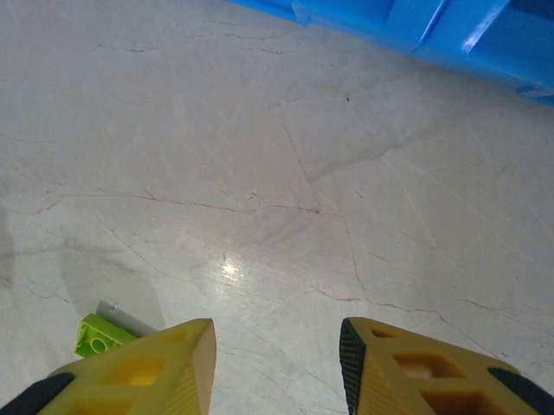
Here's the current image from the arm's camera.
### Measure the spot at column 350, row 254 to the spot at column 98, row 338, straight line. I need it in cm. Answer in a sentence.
The segment joining the spot at column 350, row 254 and the spot at column 98, row 338 has a length of 17.9 cm.

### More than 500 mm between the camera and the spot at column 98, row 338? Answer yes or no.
No.

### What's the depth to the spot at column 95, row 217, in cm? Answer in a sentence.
Seen from the camera, the spot at column 95, row 217 lies at a depth of 21.4 cm.

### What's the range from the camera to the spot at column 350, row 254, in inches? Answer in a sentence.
In this image, the depth of the spot at column 350, row 254 is roughly 7.2 in.

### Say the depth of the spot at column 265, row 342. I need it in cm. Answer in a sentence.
In camera coordinates, the spot at column 265, row 342 has a depth of 21.3 cm.

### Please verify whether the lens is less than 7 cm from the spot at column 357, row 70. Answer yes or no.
No.

